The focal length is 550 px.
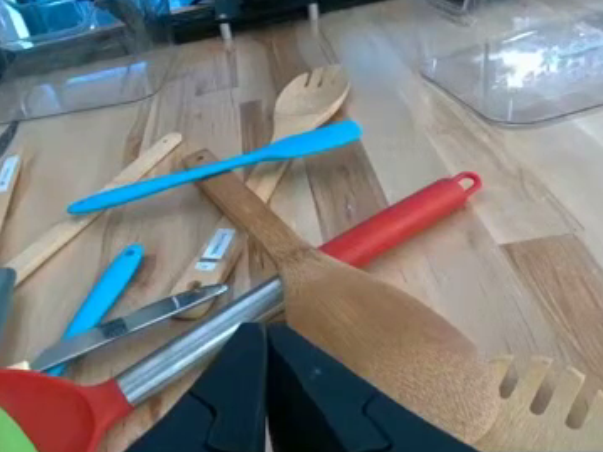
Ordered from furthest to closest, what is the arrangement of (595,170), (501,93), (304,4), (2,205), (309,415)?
(304,4), (501,93), (2,205), (595,170), (309,415)

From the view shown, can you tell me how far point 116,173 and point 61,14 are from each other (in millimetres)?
251

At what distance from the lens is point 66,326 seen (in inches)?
11.41

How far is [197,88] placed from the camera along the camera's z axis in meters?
0.548

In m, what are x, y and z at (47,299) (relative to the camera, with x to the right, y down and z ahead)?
(-0.154, 0.045, 0.311)

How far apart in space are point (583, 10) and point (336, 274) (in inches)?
17.42

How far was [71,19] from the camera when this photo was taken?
1.824 feet

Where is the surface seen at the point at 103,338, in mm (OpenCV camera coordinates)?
(-101, 57, 264)

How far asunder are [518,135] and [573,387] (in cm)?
20.8

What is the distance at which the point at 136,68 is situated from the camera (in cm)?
52.9

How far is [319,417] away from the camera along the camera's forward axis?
0.223 ft

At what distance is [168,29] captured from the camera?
2.072 feet

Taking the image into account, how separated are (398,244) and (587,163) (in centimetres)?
13.2

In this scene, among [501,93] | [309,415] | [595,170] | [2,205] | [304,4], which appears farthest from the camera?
[304,4]

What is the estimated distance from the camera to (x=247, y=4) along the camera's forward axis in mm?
665

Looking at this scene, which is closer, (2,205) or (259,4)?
(2,205)

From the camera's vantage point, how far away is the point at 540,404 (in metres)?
0.230

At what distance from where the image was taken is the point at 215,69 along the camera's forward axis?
0.579 m

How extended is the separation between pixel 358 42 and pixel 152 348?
0.421 metres

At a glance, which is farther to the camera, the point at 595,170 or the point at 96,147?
the point at 96,147

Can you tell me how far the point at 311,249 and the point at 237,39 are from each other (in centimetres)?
44.4

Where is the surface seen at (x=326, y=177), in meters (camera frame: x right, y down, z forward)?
(0.015, -0.033, 0.383)
